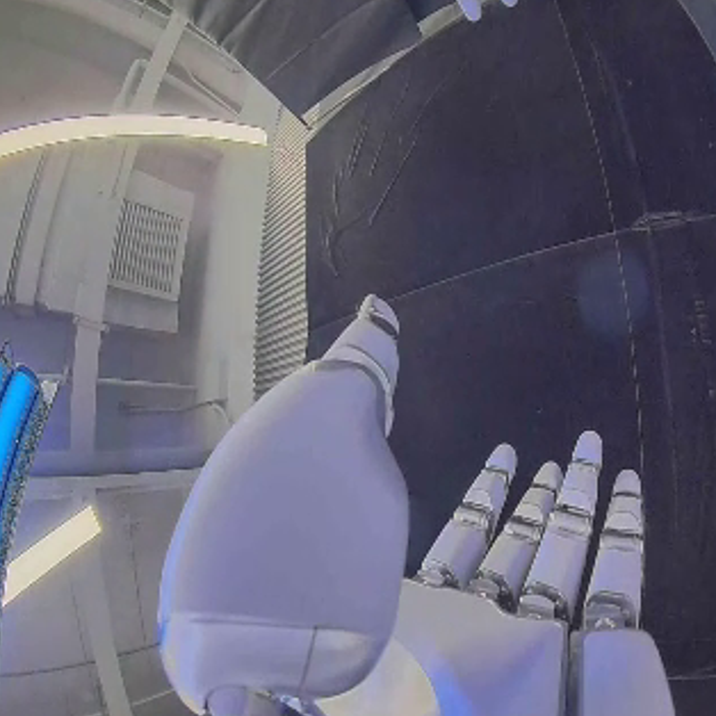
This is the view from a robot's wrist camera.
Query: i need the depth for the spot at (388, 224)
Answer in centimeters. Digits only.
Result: 94.4
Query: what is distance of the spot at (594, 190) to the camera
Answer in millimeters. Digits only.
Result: 509
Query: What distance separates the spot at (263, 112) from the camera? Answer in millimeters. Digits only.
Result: 1863
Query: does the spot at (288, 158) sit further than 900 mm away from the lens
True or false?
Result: true
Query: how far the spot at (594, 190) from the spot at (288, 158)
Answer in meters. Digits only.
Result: 1.554
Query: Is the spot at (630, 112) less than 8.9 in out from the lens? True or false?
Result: false
